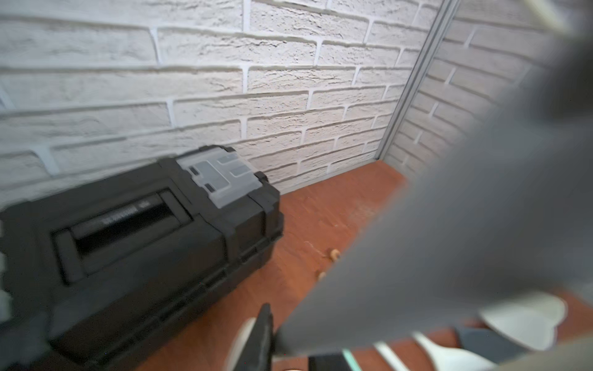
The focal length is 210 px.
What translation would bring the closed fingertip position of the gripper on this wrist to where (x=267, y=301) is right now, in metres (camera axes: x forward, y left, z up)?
(0.284, 0.045, -0.138)

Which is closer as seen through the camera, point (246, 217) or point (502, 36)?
point (246, 217)

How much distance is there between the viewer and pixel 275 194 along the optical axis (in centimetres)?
33.2

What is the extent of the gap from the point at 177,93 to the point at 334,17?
33.1 centimetres

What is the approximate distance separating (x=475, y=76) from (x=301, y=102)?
488 mm

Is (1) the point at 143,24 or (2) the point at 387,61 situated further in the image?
(2) the point at 387,61

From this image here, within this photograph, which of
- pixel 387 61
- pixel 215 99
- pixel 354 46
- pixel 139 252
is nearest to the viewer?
pixel 139 252

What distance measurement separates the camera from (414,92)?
681 millimetres

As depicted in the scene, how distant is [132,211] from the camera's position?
0.26 metres

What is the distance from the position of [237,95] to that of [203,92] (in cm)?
6.1

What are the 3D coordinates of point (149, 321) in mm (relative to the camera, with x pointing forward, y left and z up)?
(238, 163, -139)

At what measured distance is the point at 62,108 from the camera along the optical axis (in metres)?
0.27

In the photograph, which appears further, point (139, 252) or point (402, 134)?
point (402, 134)

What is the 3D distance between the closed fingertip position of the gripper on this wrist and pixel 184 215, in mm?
222

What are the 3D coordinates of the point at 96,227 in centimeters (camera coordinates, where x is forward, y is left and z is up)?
(24.0, 22.6, -3.8)

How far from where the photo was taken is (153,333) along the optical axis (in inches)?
9.77

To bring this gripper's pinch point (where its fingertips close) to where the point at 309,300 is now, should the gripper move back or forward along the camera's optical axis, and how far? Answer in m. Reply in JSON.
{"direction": "back", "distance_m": 0.037}

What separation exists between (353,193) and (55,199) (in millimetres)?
618

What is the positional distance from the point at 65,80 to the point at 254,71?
26.0 centimetres

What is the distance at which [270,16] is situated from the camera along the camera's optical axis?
34.7 cm

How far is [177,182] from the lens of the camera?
12.02 inches

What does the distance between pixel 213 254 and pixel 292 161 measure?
14.61 inches

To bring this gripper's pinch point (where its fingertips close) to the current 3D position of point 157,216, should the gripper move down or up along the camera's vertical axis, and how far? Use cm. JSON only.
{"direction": "up", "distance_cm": 2.1}

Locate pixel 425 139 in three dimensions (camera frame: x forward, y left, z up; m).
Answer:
(0.700, -0.450, 0.165)

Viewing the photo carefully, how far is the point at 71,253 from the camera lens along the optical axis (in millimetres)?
214

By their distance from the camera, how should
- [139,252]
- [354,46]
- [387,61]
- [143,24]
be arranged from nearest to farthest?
[139,252]
[143,24]
[354,46]
[387,61]

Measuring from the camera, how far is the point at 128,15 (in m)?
0.26
